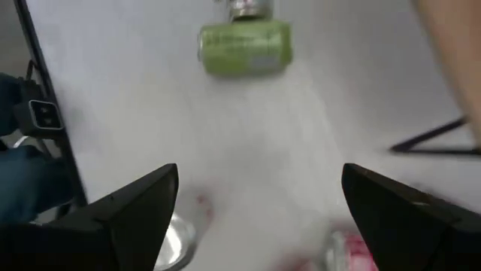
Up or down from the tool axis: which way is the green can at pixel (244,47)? up
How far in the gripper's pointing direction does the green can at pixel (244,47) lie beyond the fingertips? approx. 23.0 centimeters
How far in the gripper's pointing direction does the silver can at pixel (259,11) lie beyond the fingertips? approx. 25.3 centimeters
